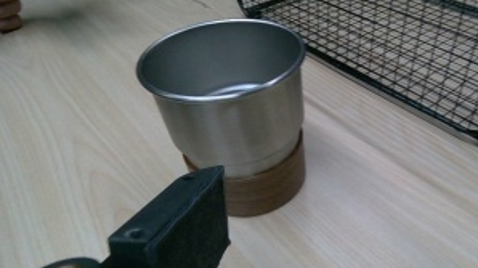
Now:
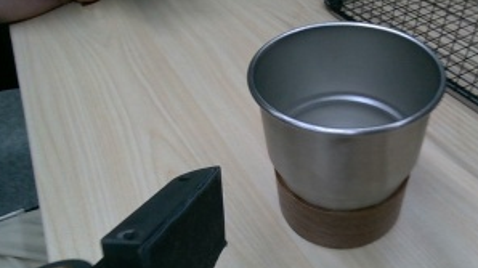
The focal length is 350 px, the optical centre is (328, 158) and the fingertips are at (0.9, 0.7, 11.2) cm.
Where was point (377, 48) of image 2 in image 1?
[257, 39]
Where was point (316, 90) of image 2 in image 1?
[213, 83]
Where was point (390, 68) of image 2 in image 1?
[273, 54]
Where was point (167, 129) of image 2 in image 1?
[91, 136]
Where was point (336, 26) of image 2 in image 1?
[220, 23]
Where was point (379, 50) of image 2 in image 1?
[258, 40]
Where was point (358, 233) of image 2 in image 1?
[260, 198]
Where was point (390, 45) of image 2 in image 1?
[266, 35]
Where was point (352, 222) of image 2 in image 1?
[250, 187]
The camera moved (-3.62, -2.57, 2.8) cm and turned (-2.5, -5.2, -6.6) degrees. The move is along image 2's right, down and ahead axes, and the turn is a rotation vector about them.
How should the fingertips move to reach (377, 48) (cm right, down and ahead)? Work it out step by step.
Same point in image 1: (257, 39)
Lens distortion: small
Without the rotation = (257, 39) rotated by (2.5, 5.2, 6.6) degrees = (304, 18)
Parallax in x = 304 - 377 = -73 px
Pixels from centre = 304 - 328 = -24 px
Depth = (focal length * move right - pixels from centre * move ahead) / parallax = (350 * (-3.62) - (-24) * 2.8) / (-73) = (-1267 - (-67.2)) / (-73) = -1199.8 / (-73) = 16.4 cm
Right of the camera = (x - centre x) * depth / focal length = (377 - 328) * 16.4 / 350 = 2.3 cm
Down from the camera = (y - centre y) * depth / focal length = (48 - 158) * 16.4 / 350 = -5.2 cm
From the fingertips = (right, down, depth) - fingertips = (2.3, -5.2, 16.4) - (0.9, 0.7, 11.2) = (1.4, -5.9, 5.2) cm
Is that point where the fingertips would close? no
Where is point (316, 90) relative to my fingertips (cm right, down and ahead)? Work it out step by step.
Same point in image 1: (213, 83)
Lens distortion: small
Without the rotation = (213, 83) rotated by (2.5, 5.2, 6.6) degrees = (256, 58)
Parallax in x = 256 - 316 = -60 px
Pixels from centre = 256 - 328 = -72 px
Depth = (focal length * move right - pixels from centre * move ahead) / parallax = (350 * (-3.62) - (-72) * 2.8) / (-60) = (-1267 - (-201.6)) / (-60) = -1065.4 / (-60) = 17.8 cm
Right of the camera = (x - centre x) * depth / focal length = (316 - 328) * 17.8 / 350 = -0.6 cm
Down from the camera = (y - centre y) * depth / focal length = (90 - 158) * 17.8 / 350 = -3.5 cm
From the fingertips = (right, down, depth) - fingertips = (-0.6, -3.5, 17.8) - (0.9, 0.7, 11.2) = (-1.5, -4.2, 6.6) cm
Is that point where the fingertips would close? no
